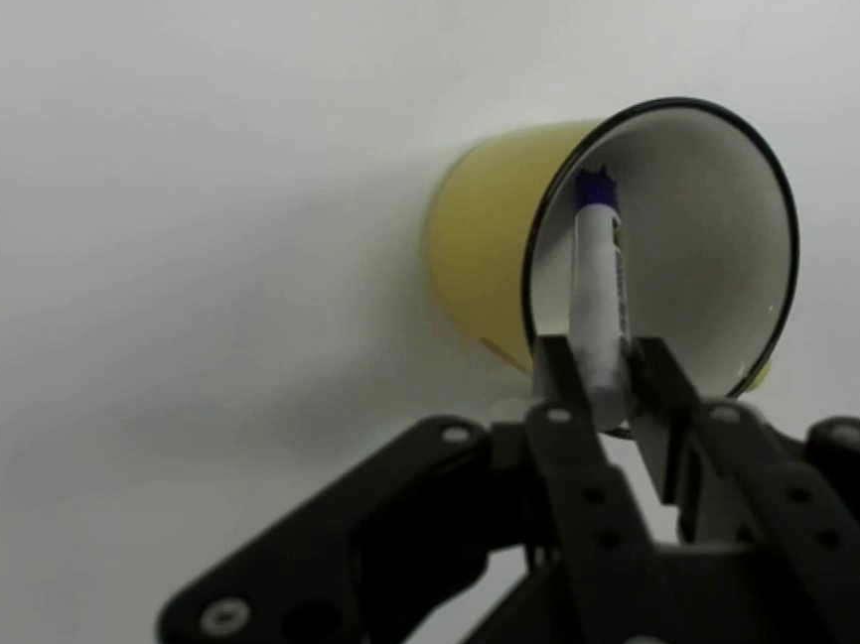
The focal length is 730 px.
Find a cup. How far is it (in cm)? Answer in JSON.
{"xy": [485, 228], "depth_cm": 21.9}
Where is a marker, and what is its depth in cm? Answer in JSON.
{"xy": [597, 278], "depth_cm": 19.4}
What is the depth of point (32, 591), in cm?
22.9
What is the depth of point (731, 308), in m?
0.239
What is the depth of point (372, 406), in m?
0.266
